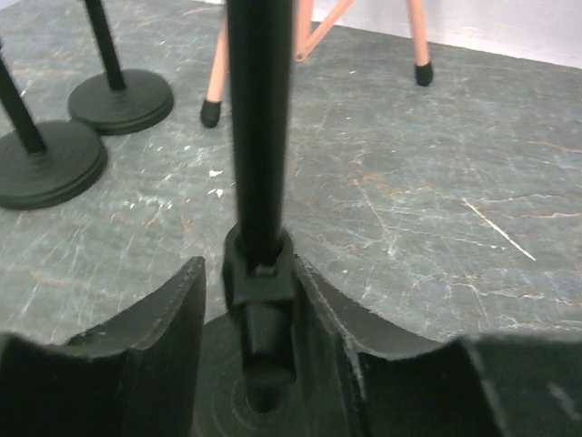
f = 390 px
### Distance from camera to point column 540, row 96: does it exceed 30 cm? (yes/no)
Yes.

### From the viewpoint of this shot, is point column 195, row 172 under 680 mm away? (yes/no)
Yes.

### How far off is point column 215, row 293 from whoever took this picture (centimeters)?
26.2 cm.

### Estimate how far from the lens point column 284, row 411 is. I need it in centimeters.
20.0 cm.

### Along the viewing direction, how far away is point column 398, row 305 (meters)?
0.266 m.

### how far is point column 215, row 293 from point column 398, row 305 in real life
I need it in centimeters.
12.1 cm.

